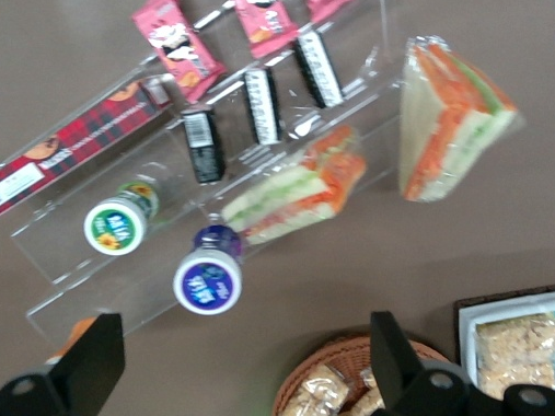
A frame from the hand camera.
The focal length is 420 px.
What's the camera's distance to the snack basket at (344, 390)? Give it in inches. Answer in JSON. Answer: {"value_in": 22.9}
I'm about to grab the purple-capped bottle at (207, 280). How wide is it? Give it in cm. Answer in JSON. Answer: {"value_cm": 5.3}
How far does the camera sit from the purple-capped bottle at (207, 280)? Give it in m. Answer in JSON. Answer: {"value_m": 0.353}
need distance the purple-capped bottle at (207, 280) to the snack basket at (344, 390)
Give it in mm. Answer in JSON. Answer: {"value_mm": 346}
